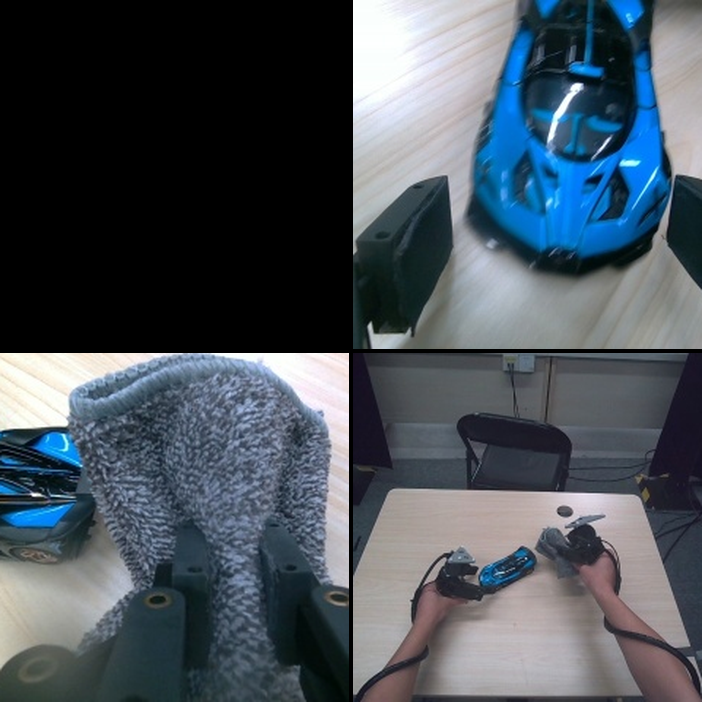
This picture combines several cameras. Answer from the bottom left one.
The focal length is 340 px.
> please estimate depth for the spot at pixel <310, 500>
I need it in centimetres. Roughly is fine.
about 11 cm
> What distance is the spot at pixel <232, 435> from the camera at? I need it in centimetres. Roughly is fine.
about 9 cm
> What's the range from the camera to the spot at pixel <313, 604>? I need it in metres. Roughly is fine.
about 0.07 m
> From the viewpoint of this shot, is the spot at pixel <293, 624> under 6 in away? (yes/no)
yes
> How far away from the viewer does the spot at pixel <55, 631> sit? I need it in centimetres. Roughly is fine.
about 16 cm
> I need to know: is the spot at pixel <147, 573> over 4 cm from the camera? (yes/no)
yes
